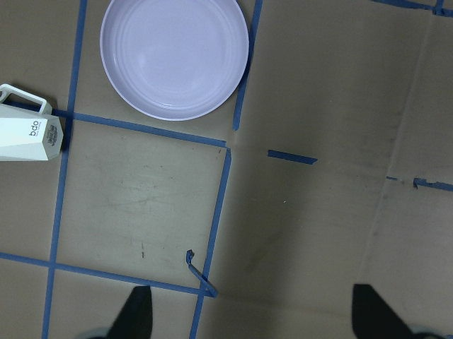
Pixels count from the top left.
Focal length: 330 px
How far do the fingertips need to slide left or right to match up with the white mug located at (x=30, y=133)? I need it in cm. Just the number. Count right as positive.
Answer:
-26.8
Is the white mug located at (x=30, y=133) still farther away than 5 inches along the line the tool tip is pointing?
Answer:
Yes.
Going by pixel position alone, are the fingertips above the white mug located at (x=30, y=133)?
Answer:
No.
